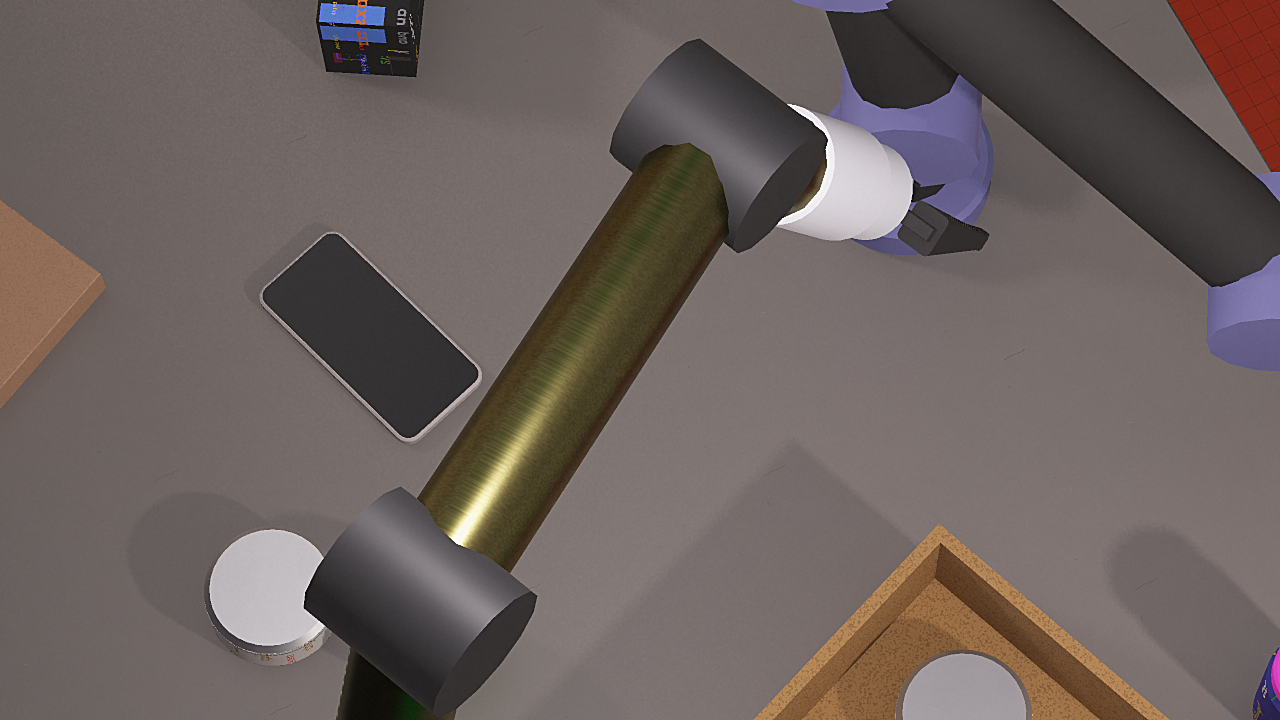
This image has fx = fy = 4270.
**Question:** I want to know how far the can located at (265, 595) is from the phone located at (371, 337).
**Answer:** 20 centimetres

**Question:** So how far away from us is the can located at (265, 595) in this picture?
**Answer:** 270 centimetres

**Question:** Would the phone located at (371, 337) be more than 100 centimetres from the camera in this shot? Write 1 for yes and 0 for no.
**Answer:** 1

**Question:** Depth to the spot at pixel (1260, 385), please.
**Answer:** 277 centimetres

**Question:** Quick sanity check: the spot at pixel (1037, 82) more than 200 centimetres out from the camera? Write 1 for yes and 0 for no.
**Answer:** 1

